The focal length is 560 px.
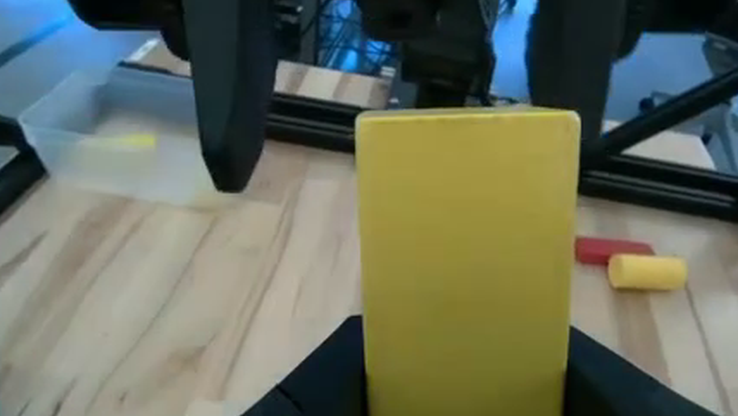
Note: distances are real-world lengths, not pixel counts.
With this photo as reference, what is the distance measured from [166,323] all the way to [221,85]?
36.3 cm

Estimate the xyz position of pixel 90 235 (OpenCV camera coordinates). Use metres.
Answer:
(-0.239, 0.024, 0.489)

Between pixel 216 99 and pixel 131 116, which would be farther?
pixel 131 116

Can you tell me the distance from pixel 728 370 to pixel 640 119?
25.3 cm

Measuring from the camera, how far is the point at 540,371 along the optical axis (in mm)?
82

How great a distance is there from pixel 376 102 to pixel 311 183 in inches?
7.23

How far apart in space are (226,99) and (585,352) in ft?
0.24

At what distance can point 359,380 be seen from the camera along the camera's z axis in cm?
8.2

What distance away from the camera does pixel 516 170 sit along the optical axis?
0.08 meters

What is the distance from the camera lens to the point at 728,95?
1.695 ft

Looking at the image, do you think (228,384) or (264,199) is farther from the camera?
(264,199)

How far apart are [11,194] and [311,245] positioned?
10.64 inches

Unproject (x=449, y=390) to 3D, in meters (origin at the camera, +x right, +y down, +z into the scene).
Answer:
(0.012, 0.028, 0.083)

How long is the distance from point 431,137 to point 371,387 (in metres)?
0.04

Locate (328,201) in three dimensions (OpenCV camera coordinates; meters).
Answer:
(-0.039, -0.006, 0.558)

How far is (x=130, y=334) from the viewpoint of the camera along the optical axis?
413 mm

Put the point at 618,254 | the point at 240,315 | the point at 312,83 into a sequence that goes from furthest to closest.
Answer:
1. the point at 312,83
2. the point at 618,254
3. the point at 240,315

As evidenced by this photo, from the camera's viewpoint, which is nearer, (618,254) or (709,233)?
(618,254)

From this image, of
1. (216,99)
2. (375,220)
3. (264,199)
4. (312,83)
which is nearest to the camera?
(375,220)

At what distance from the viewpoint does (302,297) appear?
45.7cm

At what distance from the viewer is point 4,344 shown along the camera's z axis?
1.300 feet

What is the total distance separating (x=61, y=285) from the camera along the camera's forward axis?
44.3cm

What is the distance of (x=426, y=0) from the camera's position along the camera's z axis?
158 mm
